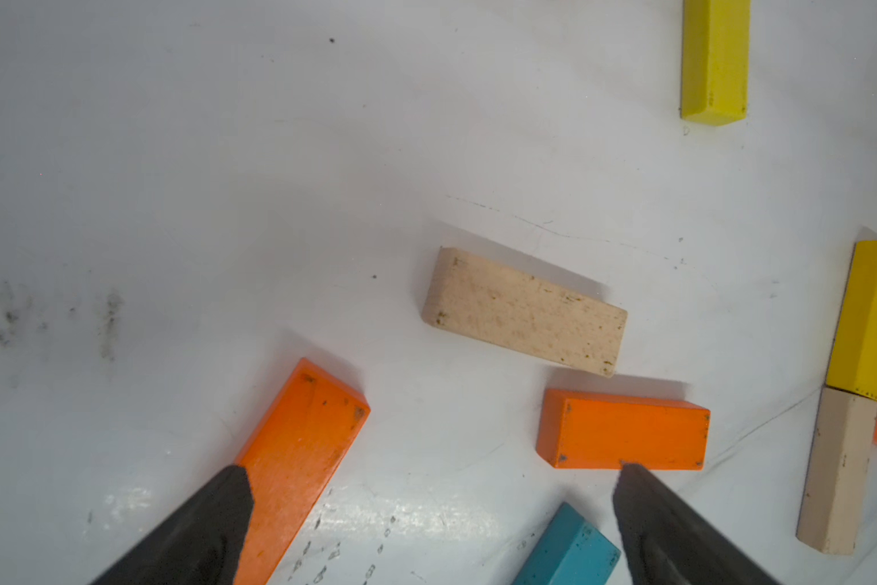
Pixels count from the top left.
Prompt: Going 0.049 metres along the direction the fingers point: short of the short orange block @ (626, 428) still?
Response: yes

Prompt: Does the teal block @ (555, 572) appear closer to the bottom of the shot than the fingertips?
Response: Yes.

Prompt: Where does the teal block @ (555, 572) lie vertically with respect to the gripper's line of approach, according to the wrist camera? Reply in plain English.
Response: Target offset 0.091 metres down.

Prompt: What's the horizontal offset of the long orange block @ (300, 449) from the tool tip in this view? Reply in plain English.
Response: 0.045 metres left, more or less.

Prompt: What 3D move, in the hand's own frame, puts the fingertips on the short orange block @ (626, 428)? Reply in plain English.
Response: Go 0.086 metres right, 0.049 metres down and 0.062 metres forward.

